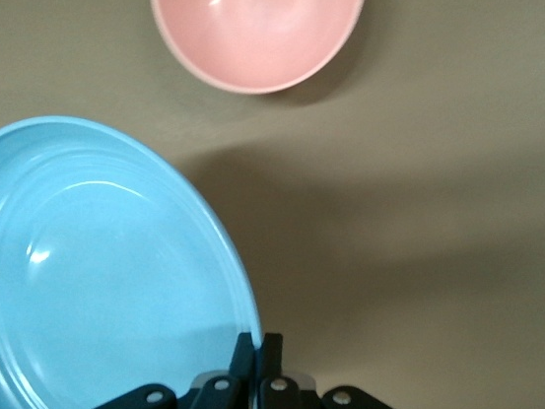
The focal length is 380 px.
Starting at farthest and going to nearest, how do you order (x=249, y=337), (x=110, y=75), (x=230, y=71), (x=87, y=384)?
(x=110, y=75) > (x=230, y=71) > (x=87, y=384) > (x=249, y=337)

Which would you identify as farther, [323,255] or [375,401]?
[323,255]

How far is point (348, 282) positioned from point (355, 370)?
81mm

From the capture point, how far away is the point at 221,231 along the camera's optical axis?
0.499ft

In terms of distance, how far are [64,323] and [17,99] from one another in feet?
0.747

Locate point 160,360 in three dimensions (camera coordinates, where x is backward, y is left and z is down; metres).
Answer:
(-0.194, 0.058, 0.080)

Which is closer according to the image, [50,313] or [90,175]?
[90,175]

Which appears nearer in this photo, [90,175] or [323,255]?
[90,175]

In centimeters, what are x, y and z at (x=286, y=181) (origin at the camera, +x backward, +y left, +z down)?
(-30.8, -1.1, -1.8)

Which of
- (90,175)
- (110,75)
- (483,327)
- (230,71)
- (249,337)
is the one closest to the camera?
(249,337)

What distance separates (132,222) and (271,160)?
0.473ft

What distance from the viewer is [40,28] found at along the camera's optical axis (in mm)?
323

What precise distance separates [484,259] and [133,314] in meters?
0.255

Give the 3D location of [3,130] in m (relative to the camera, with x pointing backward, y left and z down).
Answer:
(-0.173, 0.119, -0.033)

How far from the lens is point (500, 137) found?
275mm

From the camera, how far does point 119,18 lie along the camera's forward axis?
310 mm

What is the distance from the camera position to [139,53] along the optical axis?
31.2cm

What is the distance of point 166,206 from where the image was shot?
0.179 metres

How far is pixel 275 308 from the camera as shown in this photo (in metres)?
0.326

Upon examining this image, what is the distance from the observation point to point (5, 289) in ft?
0.692

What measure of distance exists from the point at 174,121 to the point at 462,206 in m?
0.237

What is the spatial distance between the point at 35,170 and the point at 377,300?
0.834 ft

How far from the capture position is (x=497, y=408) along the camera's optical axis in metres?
0.306
